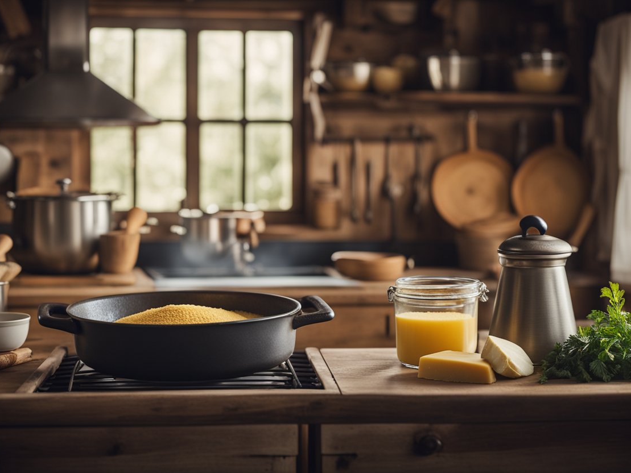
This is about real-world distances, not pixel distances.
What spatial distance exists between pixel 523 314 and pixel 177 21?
285cm

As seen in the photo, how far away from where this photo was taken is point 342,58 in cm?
401

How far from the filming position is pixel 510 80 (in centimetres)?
398

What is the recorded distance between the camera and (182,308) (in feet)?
4.94

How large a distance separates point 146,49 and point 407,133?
132cm

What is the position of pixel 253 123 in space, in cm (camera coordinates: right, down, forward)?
(-30, -55, 403)

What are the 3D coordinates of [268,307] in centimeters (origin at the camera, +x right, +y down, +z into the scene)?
(-9, 14, 164)

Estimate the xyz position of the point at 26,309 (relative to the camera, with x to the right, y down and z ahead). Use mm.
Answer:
(-1075, 272, 3092)

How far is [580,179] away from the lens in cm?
401

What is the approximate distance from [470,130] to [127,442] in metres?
3.03

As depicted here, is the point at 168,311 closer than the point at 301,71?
Yes

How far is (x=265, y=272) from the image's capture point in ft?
12.1

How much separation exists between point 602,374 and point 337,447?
49 centimetres

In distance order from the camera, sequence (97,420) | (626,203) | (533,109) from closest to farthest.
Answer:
(97,420)
(626,203)
(533,109)

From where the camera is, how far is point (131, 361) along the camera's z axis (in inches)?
54.1

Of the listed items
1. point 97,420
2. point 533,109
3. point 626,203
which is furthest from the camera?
point 533,109

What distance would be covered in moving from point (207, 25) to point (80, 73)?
85 centimetres

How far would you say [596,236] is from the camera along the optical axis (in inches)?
153

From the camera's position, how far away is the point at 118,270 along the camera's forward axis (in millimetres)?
3332

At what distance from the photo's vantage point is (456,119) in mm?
4097

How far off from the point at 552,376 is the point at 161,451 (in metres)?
0.70

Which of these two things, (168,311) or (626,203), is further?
(626,203)

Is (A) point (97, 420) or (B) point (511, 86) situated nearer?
(A) point (97, 420)
